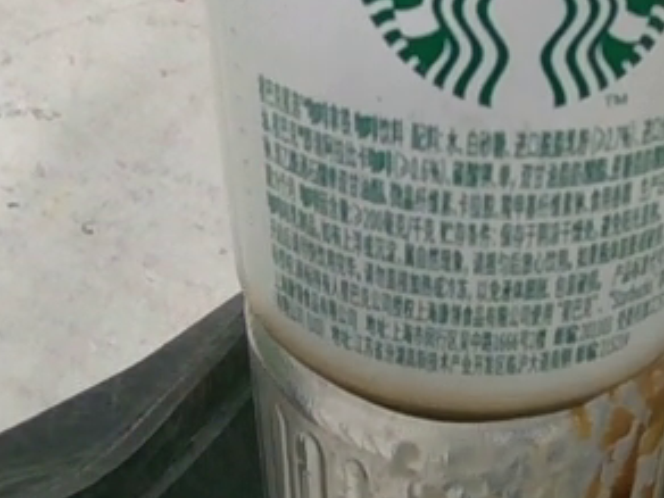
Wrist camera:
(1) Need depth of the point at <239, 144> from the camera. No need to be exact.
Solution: 9 centimetres
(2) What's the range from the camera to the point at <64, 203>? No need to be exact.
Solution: 44 centimetres
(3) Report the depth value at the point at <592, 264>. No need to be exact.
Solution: 8 centimetres
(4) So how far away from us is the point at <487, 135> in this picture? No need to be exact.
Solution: 7 centimetres
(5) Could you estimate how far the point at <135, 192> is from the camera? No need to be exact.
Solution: 45 centimetres
